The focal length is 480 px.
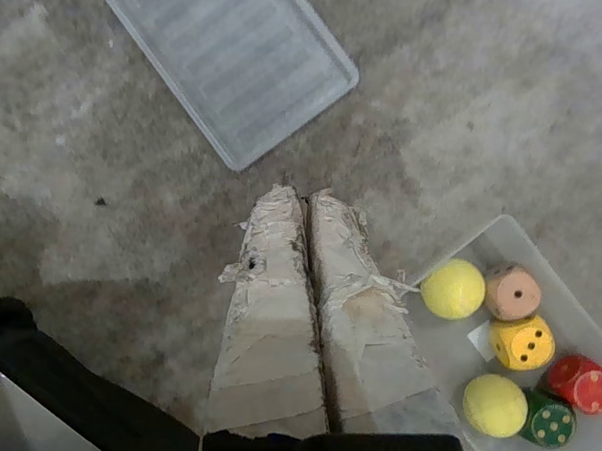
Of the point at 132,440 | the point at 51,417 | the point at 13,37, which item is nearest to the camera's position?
the point at 51,417

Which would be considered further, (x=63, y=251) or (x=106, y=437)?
(x=63, y=251)

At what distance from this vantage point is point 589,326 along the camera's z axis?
0.494 metres

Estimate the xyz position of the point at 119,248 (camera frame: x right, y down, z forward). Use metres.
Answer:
(-0.216, 0.027, 0.549)

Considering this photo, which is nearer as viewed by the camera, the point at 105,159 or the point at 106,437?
the point at 106,437

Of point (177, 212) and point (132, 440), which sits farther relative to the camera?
point (177, 212)

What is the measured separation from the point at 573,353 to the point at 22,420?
0.541 m

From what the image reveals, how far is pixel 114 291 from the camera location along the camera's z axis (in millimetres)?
550

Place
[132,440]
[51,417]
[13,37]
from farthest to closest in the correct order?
[13,37]
[132,440]
[51,417]

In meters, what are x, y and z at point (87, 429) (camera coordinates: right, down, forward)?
(-0.152, 0.145, 0.324)

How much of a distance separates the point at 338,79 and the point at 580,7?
0.283 metres

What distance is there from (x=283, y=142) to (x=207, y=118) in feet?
0.302

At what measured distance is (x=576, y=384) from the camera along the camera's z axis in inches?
20.43

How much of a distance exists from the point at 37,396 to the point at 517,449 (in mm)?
512

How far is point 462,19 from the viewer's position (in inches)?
22.01

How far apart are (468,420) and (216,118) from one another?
17.13 inches

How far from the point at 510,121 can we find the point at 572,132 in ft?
0.232

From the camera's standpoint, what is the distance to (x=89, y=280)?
0.549 meters

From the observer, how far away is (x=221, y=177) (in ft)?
1.811

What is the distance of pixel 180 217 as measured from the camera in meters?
0.551

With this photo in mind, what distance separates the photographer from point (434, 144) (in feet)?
1.836

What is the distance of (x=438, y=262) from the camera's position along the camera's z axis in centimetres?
52.6

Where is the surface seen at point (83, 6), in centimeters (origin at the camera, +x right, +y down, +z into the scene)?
(-25.6, -25.8, 54.2)
